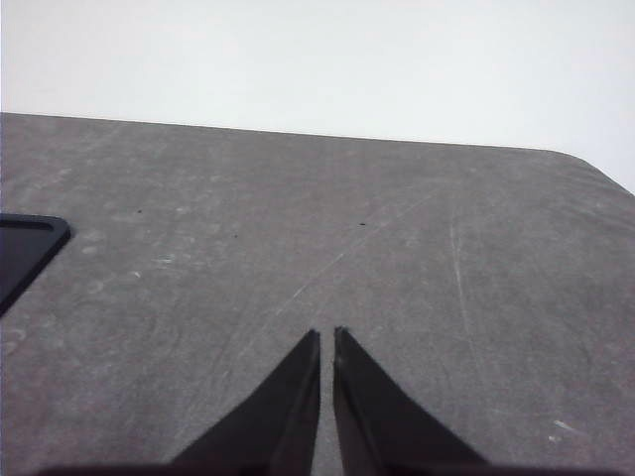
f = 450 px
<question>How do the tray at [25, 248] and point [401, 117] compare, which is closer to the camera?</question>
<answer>The tray at [25, 248]</answer>
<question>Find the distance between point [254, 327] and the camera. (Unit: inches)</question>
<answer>12.6 in</answer>
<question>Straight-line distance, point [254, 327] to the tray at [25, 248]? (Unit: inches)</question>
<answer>8.3 in</answer>
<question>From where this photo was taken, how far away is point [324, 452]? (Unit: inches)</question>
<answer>9.5 in</answer>
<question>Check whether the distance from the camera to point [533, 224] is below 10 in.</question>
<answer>No</answer>
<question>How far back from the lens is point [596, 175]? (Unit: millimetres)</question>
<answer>664 mm</answer>
